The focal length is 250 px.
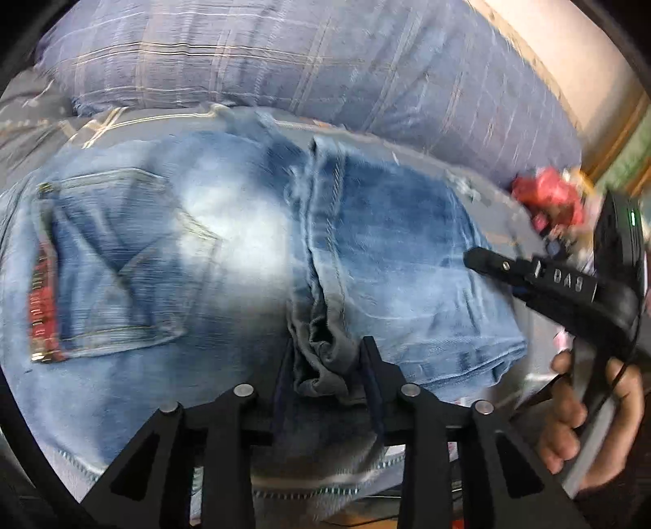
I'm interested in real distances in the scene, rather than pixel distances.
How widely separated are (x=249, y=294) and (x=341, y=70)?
39.6 cm

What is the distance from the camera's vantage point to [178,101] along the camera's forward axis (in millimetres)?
273

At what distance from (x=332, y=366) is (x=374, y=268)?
0.223ft

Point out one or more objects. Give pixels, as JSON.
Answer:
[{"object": "blue striped pillow", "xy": [285, 61]}]

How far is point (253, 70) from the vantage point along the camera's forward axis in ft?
0.896

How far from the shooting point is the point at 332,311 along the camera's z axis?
11.7cm

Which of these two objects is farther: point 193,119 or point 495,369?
point 193,119

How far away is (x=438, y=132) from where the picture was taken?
0.417m

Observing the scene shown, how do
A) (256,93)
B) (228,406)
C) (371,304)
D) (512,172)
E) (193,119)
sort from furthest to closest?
(512,172) → (256,93) → (193,119) → (371,304) → (228,406)

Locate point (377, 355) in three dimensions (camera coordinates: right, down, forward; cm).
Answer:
(2.2, 3.1, 9.6)

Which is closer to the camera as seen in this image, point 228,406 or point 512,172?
point 228,406

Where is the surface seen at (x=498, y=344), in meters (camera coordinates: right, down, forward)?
(0.128, 0.049, 0.146)

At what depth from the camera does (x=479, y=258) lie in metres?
0.175

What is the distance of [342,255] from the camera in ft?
0.470

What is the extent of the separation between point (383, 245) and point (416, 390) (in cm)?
10.5

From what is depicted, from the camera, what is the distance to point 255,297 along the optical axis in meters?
0.131

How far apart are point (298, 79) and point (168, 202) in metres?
0.317

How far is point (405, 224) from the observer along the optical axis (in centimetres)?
16.9
